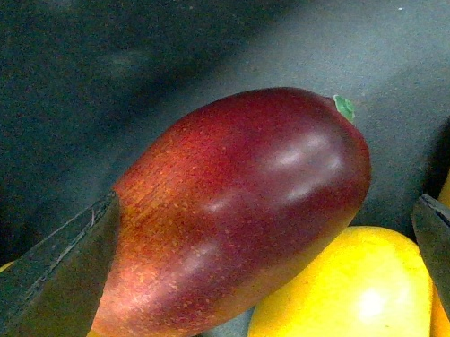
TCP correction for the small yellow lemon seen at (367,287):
right 0.03 metres, then down 0.02 metres
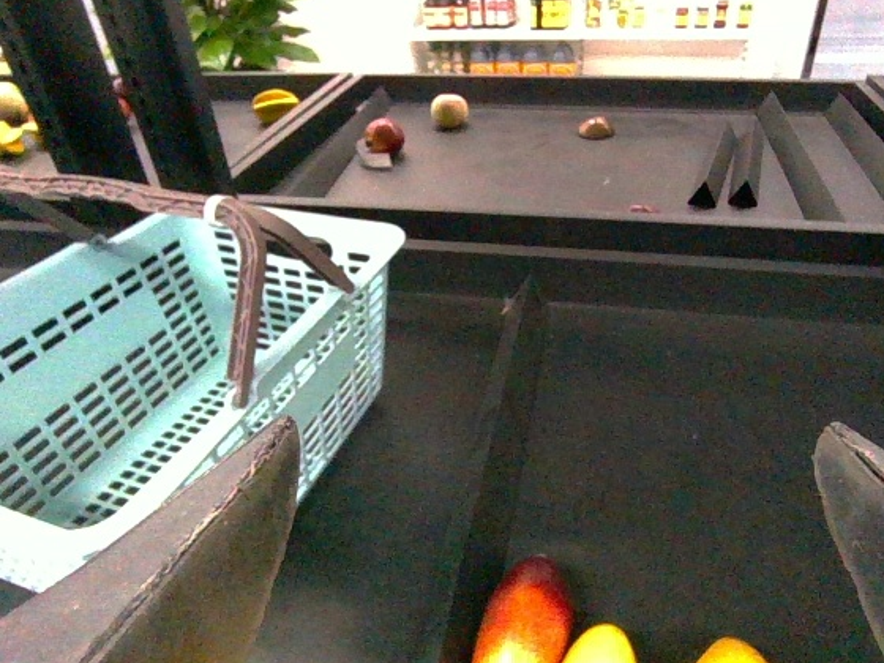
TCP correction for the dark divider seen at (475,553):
left 0.03 metres, then down 0.35 metres
